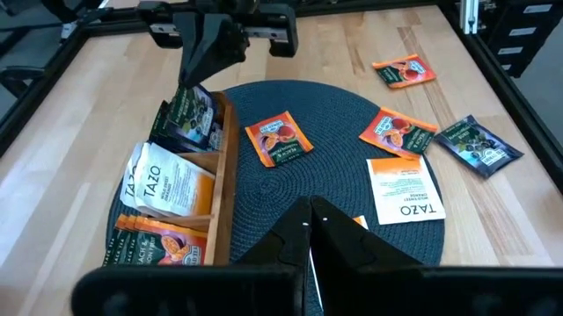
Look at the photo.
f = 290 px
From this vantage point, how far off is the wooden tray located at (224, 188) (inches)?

11.8 inches, roughly.

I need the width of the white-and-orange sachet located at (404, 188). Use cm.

Best guess: 6.8 centimeters.

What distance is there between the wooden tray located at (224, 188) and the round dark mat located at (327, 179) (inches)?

approx 4.7 inches

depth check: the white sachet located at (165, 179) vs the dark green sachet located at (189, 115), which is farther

The dark green sachet is the farther one.

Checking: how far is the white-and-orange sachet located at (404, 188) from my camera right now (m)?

About 0.314 meters.

